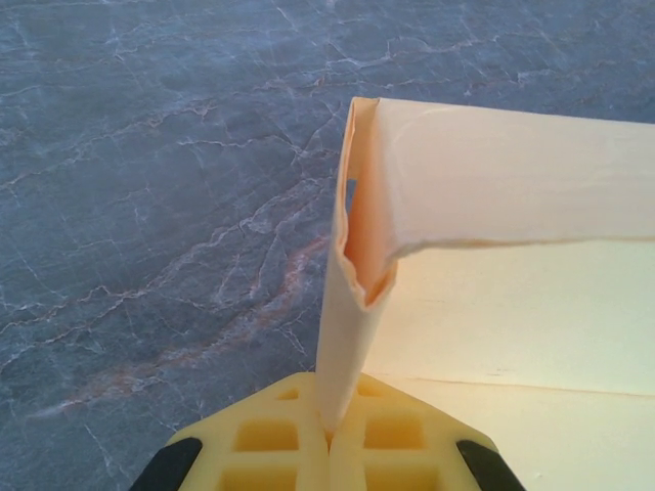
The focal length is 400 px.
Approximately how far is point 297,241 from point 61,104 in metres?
0.126

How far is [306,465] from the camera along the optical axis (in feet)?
0.189

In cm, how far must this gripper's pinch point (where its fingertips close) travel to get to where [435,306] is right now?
3.8

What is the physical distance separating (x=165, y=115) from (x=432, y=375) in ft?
0.546

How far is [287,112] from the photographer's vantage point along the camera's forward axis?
211 mm

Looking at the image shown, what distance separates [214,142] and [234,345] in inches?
3.84

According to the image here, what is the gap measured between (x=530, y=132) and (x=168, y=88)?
187mm

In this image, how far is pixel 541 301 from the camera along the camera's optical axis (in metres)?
0.106

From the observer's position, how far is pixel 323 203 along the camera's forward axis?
0.190m

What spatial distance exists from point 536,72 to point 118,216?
0.925ft

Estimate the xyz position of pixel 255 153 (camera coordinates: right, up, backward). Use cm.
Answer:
(-3.2, 4.5, -19.4)

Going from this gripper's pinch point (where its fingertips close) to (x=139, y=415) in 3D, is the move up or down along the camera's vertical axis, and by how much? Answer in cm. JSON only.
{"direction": "down", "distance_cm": 2.2}

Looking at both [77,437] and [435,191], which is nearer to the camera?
[435,191]

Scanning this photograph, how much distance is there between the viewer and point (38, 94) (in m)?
0.184

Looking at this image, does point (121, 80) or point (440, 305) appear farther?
point (121, 80)

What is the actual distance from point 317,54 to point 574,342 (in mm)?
200

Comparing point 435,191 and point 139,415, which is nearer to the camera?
point 435,191

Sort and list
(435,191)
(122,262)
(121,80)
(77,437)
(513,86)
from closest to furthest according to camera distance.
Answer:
(435,191), (77,437), (122,262), (121,80), (513,86)

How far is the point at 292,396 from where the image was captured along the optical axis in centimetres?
8.1

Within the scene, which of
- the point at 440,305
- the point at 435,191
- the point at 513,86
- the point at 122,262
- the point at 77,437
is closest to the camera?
the point at 435,191

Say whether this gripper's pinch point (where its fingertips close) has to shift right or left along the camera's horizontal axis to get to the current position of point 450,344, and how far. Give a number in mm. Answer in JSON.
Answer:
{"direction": "right", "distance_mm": 38}

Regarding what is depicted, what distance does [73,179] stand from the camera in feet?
0.552

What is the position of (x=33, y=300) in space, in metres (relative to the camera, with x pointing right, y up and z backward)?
(-0.104, -0.019, -0.144)

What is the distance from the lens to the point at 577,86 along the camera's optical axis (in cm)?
28.1

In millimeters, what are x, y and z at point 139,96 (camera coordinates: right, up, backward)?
(-89, 73, -196)

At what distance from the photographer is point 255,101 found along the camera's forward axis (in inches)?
8.26

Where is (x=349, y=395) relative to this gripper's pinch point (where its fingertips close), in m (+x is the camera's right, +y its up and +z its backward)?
(0.003, 0.009, 0.025)
